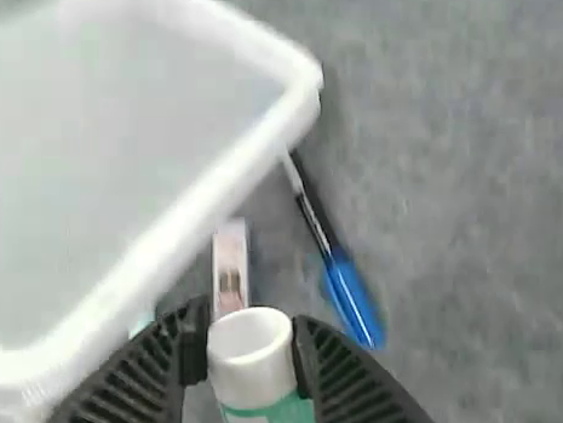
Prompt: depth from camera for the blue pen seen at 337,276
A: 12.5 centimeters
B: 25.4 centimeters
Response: B

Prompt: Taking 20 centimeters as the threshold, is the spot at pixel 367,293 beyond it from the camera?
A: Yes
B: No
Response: A

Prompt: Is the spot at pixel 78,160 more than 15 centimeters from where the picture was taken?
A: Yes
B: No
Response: A

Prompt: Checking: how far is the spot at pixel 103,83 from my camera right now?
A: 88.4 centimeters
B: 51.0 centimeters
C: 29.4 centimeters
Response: C

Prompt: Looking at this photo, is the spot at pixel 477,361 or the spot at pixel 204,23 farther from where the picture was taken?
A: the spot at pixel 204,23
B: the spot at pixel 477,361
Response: A

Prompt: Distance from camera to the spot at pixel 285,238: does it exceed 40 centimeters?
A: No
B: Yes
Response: A

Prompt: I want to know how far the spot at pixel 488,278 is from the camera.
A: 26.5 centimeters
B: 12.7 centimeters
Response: A

